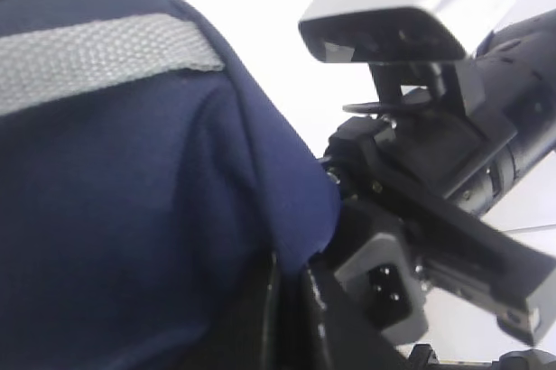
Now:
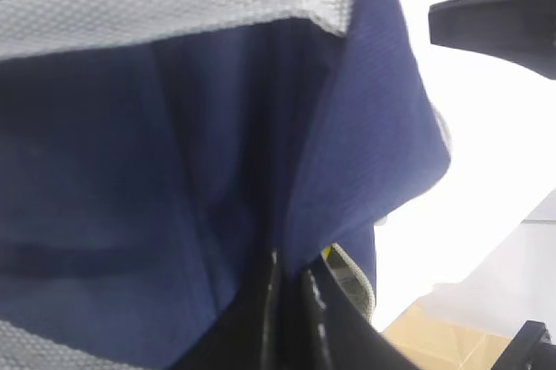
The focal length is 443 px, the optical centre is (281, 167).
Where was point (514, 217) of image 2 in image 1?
hidden
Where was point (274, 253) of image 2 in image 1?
on the gripper
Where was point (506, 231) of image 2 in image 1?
hidden
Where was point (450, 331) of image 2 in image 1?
hidden
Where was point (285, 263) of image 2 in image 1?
on the gripper
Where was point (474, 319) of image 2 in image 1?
hidden
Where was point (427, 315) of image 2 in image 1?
hidden
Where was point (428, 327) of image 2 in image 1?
hidden
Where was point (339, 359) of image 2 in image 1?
on the gripper
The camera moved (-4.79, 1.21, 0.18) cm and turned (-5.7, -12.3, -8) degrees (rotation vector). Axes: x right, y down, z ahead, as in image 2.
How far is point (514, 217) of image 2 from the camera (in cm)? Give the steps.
Same point in image 1: hidden, so can't triangulate
Depth by eye ~ 58.8 cm
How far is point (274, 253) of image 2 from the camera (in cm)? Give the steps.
Same point in image 1: it moves with the camera, so can't triangulate
Depth by eye ~ 11.3 cm
